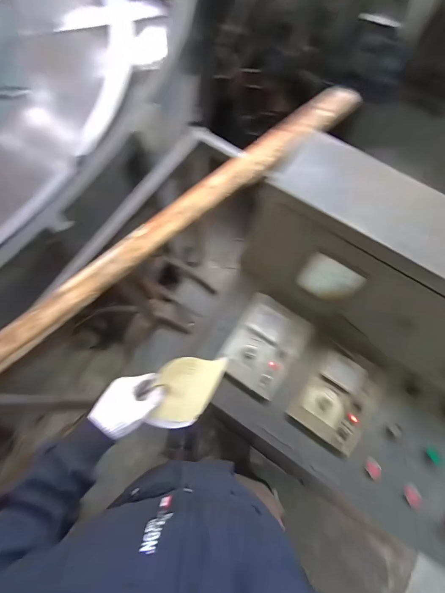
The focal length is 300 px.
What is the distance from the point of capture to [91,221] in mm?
1027

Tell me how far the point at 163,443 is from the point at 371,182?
4.352 ft

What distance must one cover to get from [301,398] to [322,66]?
2012mm

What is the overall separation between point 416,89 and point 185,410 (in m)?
2.191

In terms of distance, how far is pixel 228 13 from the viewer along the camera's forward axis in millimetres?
1454

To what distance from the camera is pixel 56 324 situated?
60.9 cm

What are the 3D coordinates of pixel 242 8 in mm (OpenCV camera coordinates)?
(97, -1391, 1434)

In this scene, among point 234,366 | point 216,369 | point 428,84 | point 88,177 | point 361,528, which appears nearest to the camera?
point 216,369

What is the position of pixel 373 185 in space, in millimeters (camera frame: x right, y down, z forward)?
(372, -272, 730)

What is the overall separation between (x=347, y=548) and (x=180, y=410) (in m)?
1.068

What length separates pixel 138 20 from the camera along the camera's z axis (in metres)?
1.754

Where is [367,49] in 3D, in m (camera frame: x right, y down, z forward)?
(0.826, -1.405, 1.688)

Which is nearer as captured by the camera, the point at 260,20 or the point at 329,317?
the point at 329,317

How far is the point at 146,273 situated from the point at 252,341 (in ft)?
5.329

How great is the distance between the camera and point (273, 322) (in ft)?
2.362

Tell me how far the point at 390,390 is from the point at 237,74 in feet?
5.829

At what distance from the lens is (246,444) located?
4.285ft

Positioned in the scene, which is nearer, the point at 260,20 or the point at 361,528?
the point at 361,528

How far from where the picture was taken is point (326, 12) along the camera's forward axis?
5.289 ft

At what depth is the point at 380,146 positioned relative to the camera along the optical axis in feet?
6.579

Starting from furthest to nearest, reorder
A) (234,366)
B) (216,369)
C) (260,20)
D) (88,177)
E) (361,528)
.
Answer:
(260,20)
(361,528)
(88,177)
(234,366)
(216,369)

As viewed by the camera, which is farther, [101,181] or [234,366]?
[101,181]

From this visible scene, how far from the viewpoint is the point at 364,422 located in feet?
2.228
